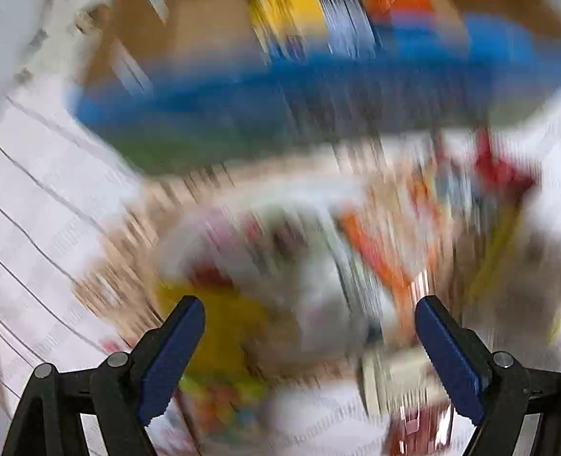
straight-line distance the spot at column 473, row 17 to the spot at column 131, row 436 (metres)	0.366
the spot at column 473, row 17 observed depth (metres)	0.196
distance between the spot at column 469, row 189 and the spot at column 230, row 176 (metres)	0.193
the spot at column 131, row 436 range from camera (metres)	0.046
